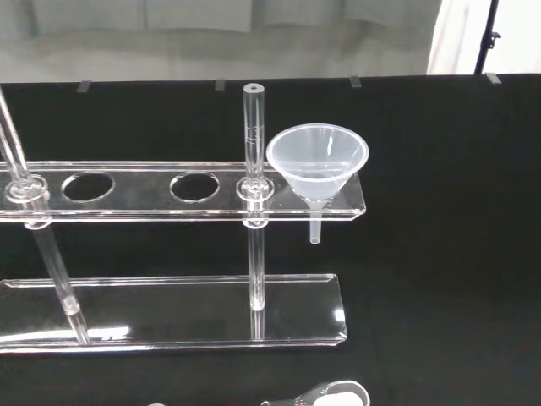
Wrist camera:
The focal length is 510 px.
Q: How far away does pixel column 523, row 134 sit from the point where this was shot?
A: Measured from the camera, pixel column 523, row 134 is 0.898 meters away.
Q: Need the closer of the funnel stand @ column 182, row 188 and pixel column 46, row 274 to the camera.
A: In the comparison between the funnel stand @ column 182, row 188 and pixel column 46, row 274, the closer to the camera is the funnel stand @ column 182, row 188.
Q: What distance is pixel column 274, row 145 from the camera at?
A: Pixel column 274, row 145 has a depth from the camera of 0.463 meters.
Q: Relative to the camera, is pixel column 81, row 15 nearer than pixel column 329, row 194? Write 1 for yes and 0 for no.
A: 0
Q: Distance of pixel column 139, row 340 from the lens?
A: The distance from the camera to pixel column 139, row 340 is 0.568 meters.
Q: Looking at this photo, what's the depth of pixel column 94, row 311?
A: In this image, the depth of pixel column 94, row 311 is roughly 0.597 meters.
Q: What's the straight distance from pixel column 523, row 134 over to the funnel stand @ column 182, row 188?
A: A string stretched from pixel column 523, row 134 to the funnel stand @ column 182, row 188 would measure 0.663 meters.
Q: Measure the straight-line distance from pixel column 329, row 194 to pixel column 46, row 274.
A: The segment joining pixel column 329, row 194 and pixel column 46, row 274 has a length of 0.389 meters.
